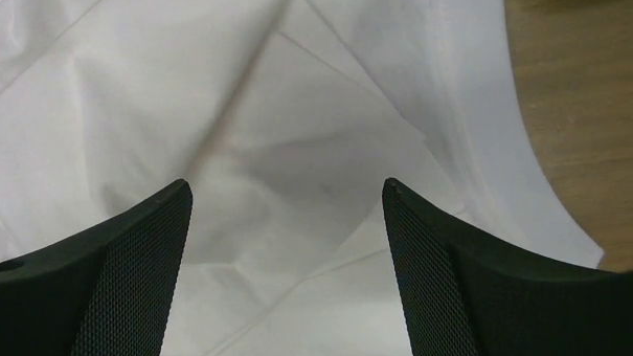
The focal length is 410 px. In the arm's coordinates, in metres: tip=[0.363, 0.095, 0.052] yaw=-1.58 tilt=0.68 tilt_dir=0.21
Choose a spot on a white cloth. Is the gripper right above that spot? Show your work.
White cloth: at (285, 45)
Where the gripper would land: (301, 160)
Gap right in the picture: about -0.006 m
Gap up in the picture: about 0.051 m
Picture right, in the arm's axes = (cos(yaw), sin(yaw)) = (cos(-1.58), sin(-1.58)) = (-0.009, -1.000)
Picture up, in the arm's axes = (-sin(yaw), cos(yaw)) = (1.000, -0.009)
Move = gap right * picture right + gap up * picture up = -0.006 * (-0.009, -1.000) + 0.051 * (1.000, -0.009) = (0.051, 0.006) m
Target = tip + move = (0.363, 0.095) + (0.051, 0.006) = (0.414, 0.101) m
Length of the move = sqrt(0.051^2 + 0.006^2) = 0.051 m
Lined up (within 0.02 m)? 0.051 >= 0.02, so no
